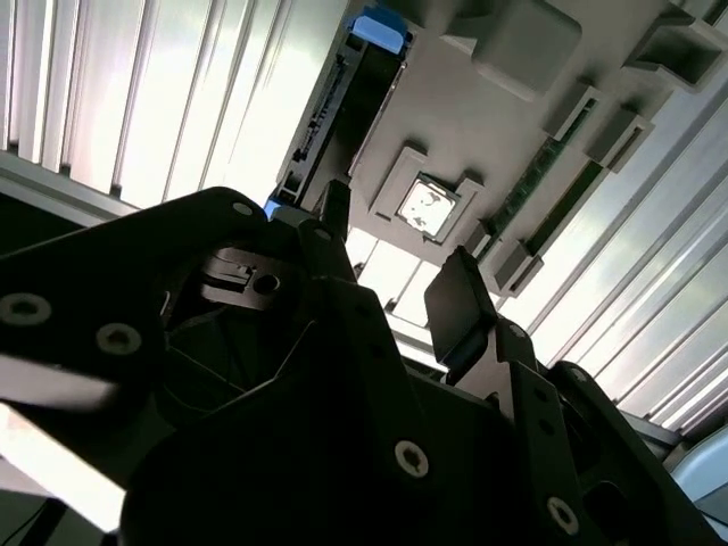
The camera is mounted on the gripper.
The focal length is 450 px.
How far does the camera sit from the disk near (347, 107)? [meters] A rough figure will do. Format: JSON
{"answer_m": 0.16}
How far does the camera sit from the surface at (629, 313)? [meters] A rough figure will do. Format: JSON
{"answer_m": 0.38}
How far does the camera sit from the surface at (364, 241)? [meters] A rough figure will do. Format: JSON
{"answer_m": 0.36}
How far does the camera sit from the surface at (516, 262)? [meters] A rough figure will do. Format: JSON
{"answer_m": 0.33}
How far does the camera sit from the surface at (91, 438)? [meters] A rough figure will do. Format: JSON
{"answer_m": 0.06}
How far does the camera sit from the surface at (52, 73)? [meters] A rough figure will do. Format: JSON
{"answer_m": 0.31}
